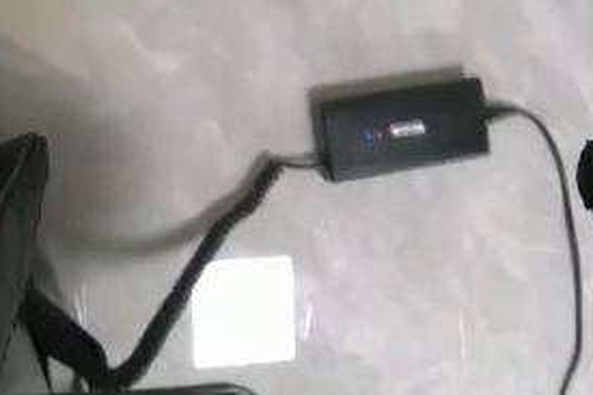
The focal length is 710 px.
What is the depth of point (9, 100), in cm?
78.5
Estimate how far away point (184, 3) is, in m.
0.809
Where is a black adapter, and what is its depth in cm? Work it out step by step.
Pixel: (410, 126)
Edges: (318, 140), (487, 114)
Size in the image = √((487 - 318)² + (140 - 114)²) = 171 px
Actual size ≈ 20.6 cm
Depth = focal length · actual size / size in the image = 710 · 20.6 / 171 = 85.5 cm
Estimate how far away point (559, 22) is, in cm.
89.9
